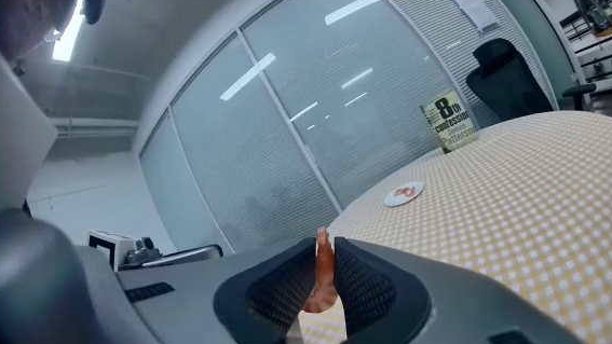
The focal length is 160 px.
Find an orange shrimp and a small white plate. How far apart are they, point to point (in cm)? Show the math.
Orange shrimp: at (324, 289), depth ≈ 9.6 cm
Small white plate: at (404, 195), depth ≈ 54.3 cm
Difference in the image plane ≈ 29.1 cm
Depth difference = 54.3 - 9.6 = 44.7 cm
Total distance = sqrt(difference in the image plane^2 + depth difference^2) = sqrt(29.1^2 + 44.7^2) = 53.3 cm
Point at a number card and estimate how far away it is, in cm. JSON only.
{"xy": [450, 123], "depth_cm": 60.5}
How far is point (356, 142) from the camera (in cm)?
102.2
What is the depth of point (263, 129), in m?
1.130
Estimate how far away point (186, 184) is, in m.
1.338
